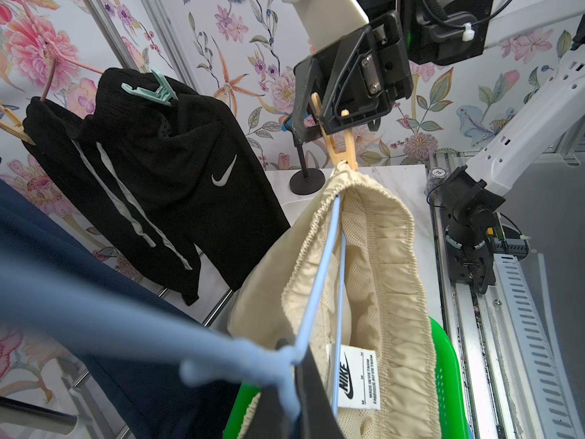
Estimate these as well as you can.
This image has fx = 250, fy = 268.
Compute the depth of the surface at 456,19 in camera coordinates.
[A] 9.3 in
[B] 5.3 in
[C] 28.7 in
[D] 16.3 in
A
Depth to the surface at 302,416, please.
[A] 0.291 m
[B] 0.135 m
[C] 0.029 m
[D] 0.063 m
D
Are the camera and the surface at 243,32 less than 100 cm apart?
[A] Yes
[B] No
A
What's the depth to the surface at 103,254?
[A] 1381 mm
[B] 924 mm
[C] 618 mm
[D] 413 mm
C
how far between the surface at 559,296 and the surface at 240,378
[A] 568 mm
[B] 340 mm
A
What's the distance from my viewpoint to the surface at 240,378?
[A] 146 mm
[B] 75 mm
B
